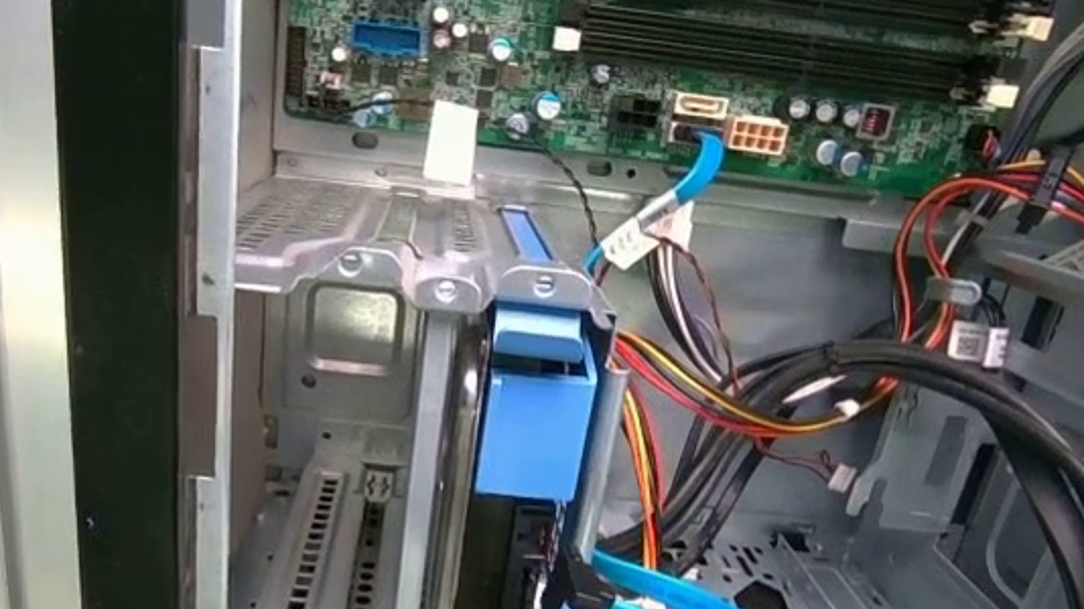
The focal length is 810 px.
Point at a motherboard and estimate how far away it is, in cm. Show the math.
Pixel: (839, 23)
Edges: (287, 33), (1048, 33)
Size in the image = 1048 - 287 = 761 px
Physical size: about 24.4 cm
Depth = focal length * physical size / size in the image = 810 * 24.4 / 761 = 26.0 cm
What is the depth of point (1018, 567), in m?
0.31
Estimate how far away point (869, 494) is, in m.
0.28
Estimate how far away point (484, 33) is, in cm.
26.7
